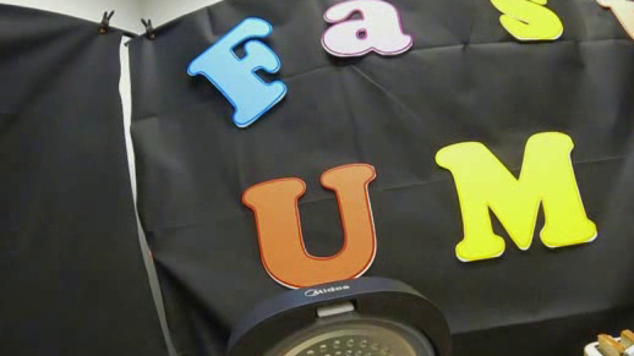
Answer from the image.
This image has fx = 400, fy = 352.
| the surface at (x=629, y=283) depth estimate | 64.1 centimetres |
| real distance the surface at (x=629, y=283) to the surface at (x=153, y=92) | 132.9 centimetres |
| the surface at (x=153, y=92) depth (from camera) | 104.9 centimetres |
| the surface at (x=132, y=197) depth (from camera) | 94.0 centimetres |
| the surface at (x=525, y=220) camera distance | 73.7 centimetres |
